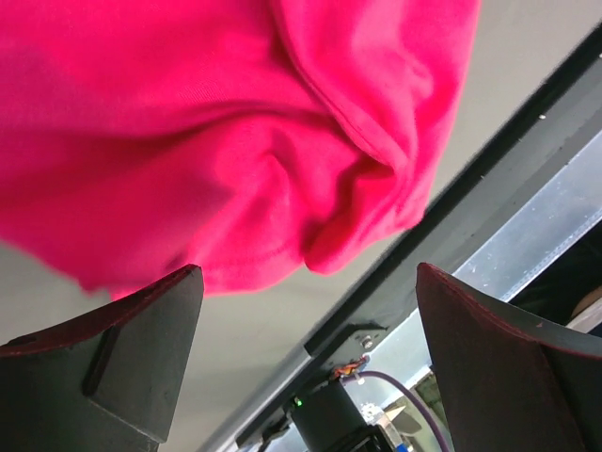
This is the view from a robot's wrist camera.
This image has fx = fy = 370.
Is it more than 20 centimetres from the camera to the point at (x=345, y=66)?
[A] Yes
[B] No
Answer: [B]
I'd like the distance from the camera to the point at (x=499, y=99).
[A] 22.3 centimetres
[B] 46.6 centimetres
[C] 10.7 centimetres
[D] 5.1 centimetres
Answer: [A]
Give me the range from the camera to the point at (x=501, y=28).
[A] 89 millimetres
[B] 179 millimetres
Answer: [B]
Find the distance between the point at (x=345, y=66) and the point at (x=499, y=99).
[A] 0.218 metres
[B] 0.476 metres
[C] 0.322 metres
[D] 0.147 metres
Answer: [D]
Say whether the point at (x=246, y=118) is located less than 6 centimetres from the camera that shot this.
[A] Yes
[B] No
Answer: [B]
